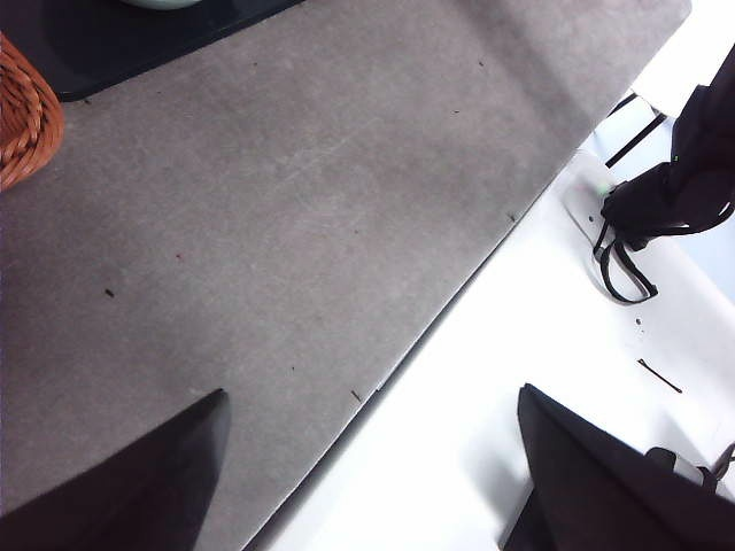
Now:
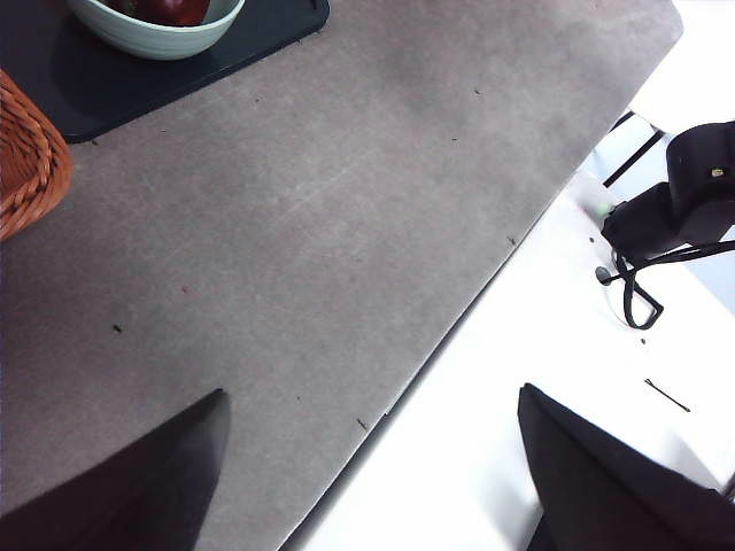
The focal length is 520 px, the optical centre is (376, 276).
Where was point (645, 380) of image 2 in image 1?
[639, 361]
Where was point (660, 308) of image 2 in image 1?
[654, 291]
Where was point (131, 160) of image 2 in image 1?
[125, 120]
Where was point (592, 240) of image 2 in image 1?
[591, 219]
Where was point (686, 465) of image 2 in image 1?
[675, 445]
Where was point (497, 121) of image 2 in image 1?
[501, 94]
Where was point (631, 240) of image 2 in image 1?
[630, 221]
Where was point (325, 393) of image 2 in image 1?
[320, 364]
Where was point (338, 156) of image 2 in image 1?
[337, 125]
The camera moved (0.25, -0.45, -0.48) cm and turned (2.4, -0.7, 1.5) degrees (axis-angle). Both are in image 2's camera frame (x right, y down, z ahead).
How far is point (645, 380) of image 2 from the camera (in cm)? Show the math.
Same point in image 1: (639, 361)
Lens distortion: small
Without the rotation = (639, 361) rotated by (-2.4, 0.7, -1.5) degrees = (652, 377)
Parallax in x = 652 − 645 = 7 px, too small to triangulate
Estimated depth ≈ 47.0 cm
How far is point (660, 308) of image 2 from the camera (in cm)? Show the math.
Same point in image 1: (654, 291)
Lens distortion: small
Without the rotation = (654, 291) rotated by (-2.4, 0.7, -1.5) degrees = (663, 306)
Parallax in x = 663 − 660 = 3 px, too small to triangulate
Estimated depth ≈ 51.1 cm
